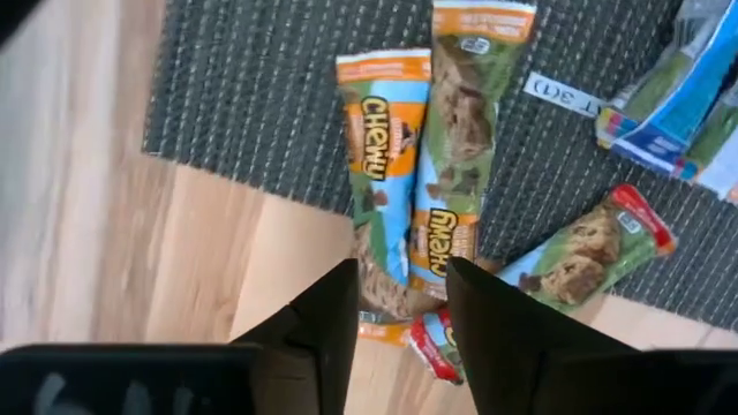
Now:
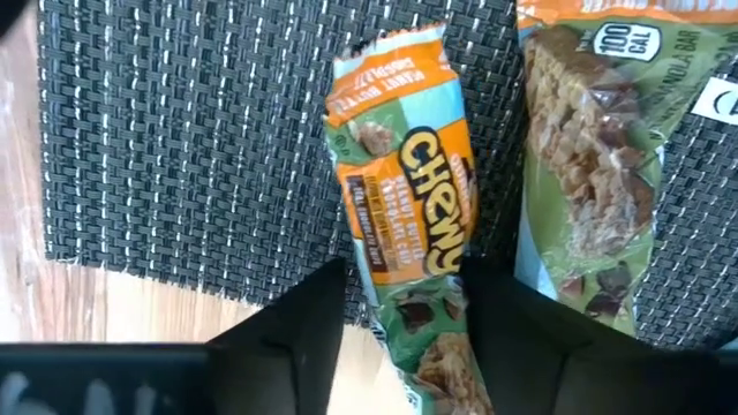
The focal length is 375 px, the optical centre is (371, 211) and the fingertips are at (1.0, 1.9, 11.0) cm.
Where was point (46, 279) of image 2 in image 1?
[137, 165]
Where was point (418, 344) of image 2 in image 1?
[364, 219]
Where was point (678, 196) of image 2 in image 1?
[520, 141]
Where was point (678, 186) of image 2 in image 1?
[520, 134]
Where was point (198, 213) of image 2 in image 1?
[240, 129]
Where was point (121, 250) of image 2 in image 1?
[188, 149]
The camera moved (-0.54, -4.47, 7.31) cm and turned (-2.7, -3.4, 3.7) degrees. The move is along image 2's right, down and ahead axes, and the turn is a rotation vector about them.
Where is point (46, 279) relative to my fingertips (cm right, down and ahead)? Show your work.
In image 1: (137, 165)
Lens distortion: small
Without the rotation = (137, 165) rotated by (2.7, 3.4, -3.7) degrees = (163, 163)
Disparity in x = 163 - 46 = 117 px
Pixels from centre = 163 - 371 = -208 px
Depth = (focal length × move right - pixels from centre × move ahead) / disparity = (375 × (-0.54) - (-208) × 7.31) / 117 = (-202.5 - (-1520.48)) / 117 = 1317.98 / 117 = 11.3 cm
Right of the camera = (x - centre x) × depth / focal length = (46 - 371) × 11.3 / 375 = -9.8 cm
Down from the camera = (y - centre y) × depth / focal length = (279 - 211) × 11.3 / 375 = 2.0 cm
Offset = (right, down, depth) - fingertips = (-9.8, 2.0, 11.3) - (1.0, 1.9, 11.0) = (-10.8, 0.1, 0.3) cm
Would the fingertips close on that exact spot? no
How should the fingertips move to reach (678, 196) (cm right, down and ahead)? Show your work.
In image 1: (520, 141)
Lens distortion: small
Without the rotation = (520, 141) rotated by (2.7, 3.4, -3.7) degrees = (543, 110)
Disparity in x = 543 - 678 = -135 px
Pixels from centre = 543 - 371 = 172 px
Depth = (focal length × move right - pixels from centre × move ahead) / disparity = (375 × (-0.54) - 172 × 7.31) / (-135) = (-202.5 - 1257.32) / (-135) = -1459.82 / (-135) = 10.8 cm
Right of the camera ≈ 9.0 cm
Down from the camera ≈ -0.4 cm
Offset = (right, down, depth) - fingertips = (9.0, -0.4, 10.8) - (1.0, 1.9, 11.0) = (8.0, -2.3, -0.2) cm
Would the fingertips close on that exact spot? no
